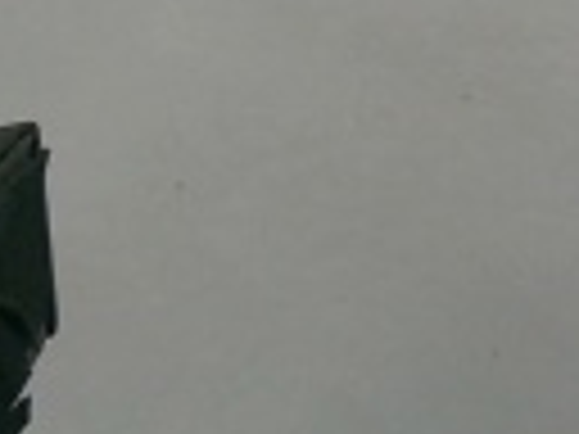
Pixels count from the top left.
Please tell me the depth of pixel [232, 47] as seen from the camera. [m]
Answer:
0.201m.
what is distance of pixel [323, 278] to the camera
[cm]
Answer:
17.6cm.
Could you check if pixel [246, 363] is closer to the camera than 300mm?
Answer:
Yes.
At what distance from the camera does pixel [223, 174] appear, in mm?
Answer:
187mm.
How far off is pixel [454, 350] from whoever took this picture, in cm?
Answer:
16.9cm.
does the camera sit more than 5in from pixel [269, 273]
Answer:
Yes.
